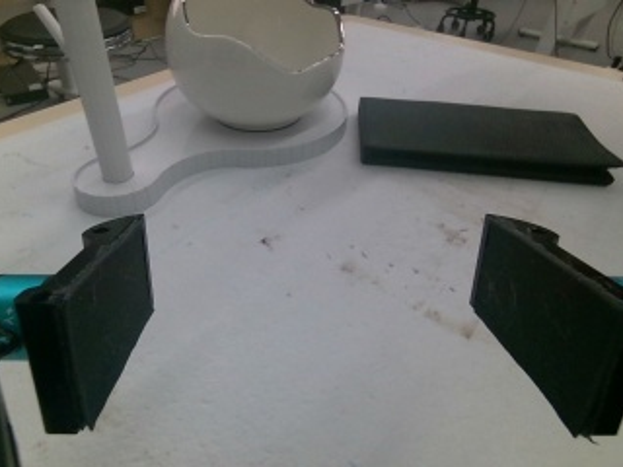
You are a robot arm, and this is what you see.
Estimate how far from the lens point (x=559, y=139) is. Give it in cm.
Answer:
Close to 34.6 cm.
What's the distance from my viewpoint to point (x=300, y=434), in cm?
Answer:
It's roughly 16.8 cm from the lens.
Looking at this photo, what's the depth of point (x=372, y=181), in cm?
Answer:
The depth is 31.3 cm.
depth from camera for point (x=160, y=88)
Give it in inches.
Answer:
Close to 17.0 in.
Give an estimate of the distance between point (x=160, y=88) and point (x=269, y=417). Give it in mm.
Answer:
374 mm or so.
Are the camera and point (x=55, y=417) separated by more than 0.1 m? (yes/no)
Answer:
no
